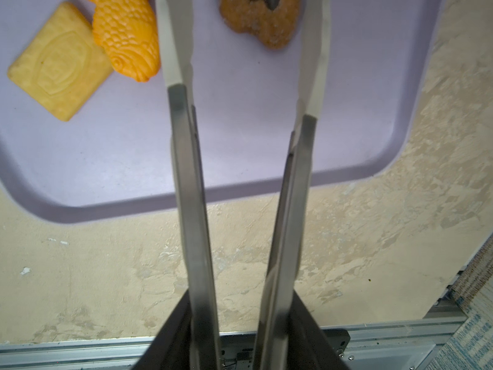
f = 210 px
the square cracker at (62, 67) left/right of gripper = Left
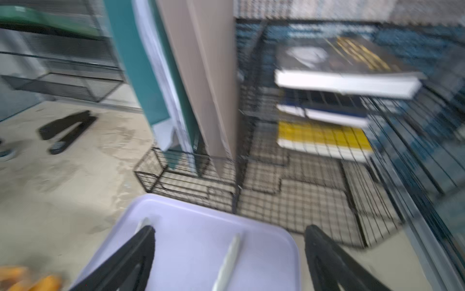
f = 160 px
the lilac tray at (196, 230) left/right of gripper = Left
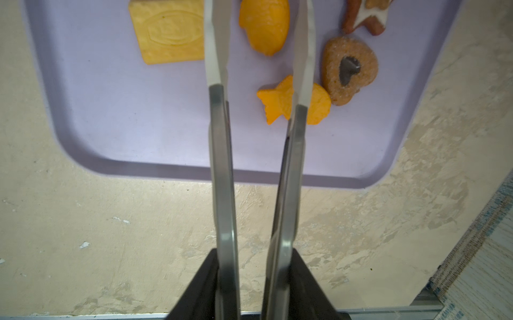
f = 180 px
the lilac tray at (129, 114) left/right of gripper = Left
